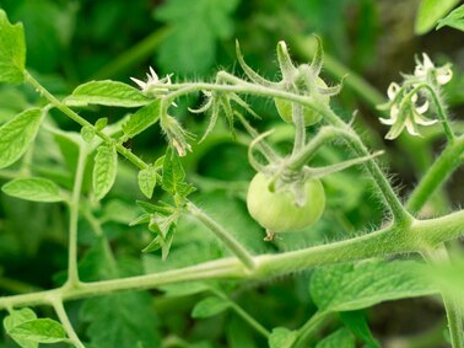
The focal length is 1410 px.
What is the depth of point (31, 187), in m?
0.435
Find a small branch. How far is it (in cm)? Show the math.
Location: (75, 219)
Opposite edges: (70, 285), (81, 144)
Size in the image = sqrt((81 - 70)^2 + (285 - 144)^2) = 141 px
Physical size: about 4.3 cm
Distance from the camera = focal length * physical size / size in the image = 1410 * 4.3 / 141 = 43.0 cm
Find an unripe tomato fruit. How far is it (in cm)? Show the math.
Location: (284, 205)
Opposite edges: (247, 202), (323, 208)
Size in the image = sqrt((323 - 247)^2 + (208 - 202)^2) = 76 px
Physical size: about 2.0 cm
Distance from the camera = focal length * physical size / size in the image = 1410 * 2.0 / 76 = 37.1 cm
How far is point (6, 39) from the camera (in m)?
0.372
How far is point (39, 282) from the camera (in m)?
0.554
